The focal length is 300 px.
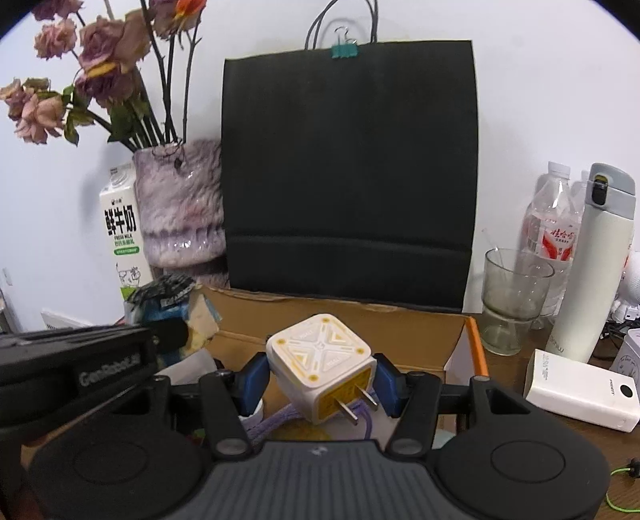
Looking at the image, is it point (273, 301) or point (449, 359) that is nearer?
point (449, 359)

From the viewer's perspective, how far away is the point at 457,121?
0.20m

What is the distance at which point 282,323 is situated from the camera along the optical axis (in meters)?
0.32

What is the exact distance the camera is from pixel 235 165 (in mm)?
278

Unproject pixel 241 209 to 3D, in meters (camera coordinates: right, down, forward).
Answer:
(-0.083, -0.083, 0.296)

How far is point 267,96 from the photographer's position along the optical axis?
0.25 metres

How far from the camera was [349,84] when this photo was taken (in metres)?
0.23

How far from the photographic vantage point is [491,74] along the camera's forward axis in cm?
25.7

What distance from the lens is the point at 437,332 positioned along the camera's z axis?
267 millimetres

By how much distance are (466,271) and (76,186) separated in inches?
29.45

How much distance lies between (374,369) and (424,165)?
19.4 centimetres

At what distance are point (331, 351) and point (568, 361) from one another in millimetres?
283

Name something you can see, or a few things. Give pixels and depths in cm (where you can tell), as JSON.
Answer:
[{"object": "white power bank", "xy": [580, 390]}, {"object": "purple cable", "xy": [280, 420]}, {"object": "glass", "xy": [512, 296]}, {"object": "black paper bag", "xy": [350, 172], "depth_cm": 26.2}, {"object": "white flask", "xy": [596, 264]}]

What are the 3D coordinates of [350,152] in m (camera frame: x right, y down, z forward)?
(0.027, -0.126, 0.254)

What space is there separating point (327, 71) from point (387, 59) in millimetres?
59

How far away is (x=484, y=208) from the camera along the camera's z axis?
1.120 ft

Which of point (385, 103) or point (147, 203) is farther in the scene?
point (147, 203)

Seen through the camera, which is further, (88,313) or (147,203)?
(88,313)
